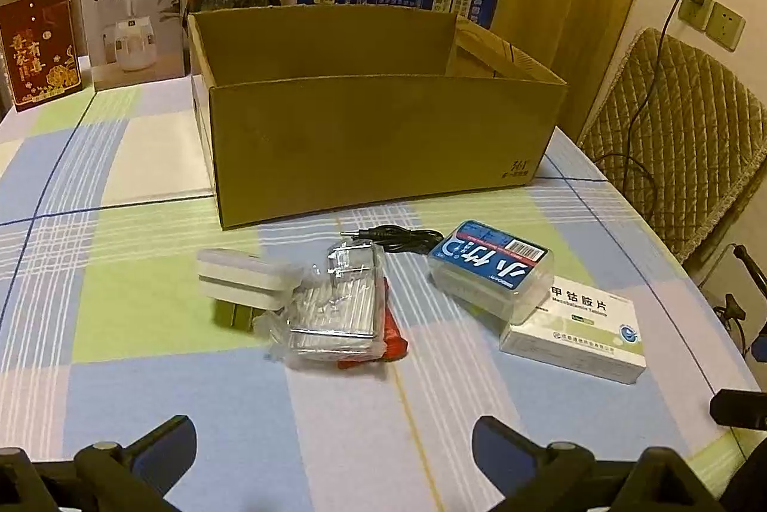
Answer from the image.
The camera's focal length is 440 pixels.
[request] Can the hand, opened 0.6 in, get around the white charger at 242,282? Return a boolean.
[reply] false
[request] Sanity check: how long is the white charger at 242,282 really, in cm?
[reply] 5.8
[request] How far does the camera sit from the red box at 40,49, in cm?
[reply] 39.7
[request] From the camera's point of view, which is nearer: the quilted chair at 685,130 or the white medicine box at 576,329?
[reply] white medicine box
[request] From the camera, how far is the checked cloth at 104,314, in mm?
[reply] 285
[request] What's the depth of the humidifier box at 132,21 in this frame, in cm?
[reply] 41.6
